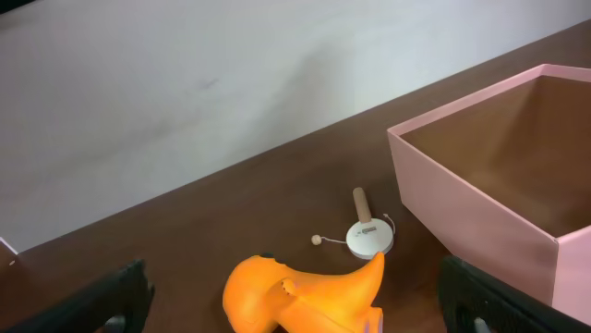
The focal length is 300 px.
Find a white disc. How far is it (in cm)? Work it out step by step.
Pixel: (370, 235)
Edges: (348, 246), (392, 230)
Size in pixels = √((392 - 348)² + (246 - 230)²) = 47 px
Physical size ≈ 5.0 cm
Distance from the camera = focal length · physical size / size in pixels = 300 · 5.0 / 47 = 31.9 cm
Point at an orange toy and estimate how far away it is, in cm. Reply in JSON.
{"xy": [275, 295], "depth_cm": 23.5}
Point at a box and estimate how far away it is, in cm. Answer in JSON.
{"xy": [491, 154], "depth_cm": 35.4}
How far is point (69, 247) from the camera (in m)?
0.573
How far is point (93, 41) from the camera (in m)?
0.498
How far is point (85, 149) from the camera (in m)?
0.566
